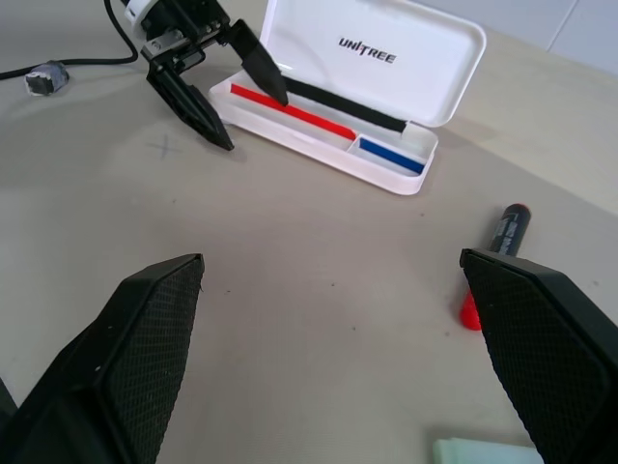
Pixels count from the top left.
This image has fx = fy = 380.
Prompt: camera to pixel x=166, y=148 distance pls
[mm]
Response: 290 millimeters.

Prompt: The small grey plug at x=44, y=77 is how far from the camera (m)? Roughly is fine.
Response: 0.30 meters.

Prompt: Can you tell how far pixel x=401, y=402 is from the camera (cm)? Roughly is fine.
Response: 18 centimeters.

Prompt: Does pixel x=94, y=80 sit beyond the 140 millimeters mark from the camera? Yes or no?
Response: Yes.

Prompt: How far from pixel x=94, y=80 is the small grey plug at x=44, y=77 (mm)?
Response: 42 millimeters.

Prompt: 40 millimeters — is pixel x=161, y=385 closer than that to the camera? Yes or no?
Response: No.

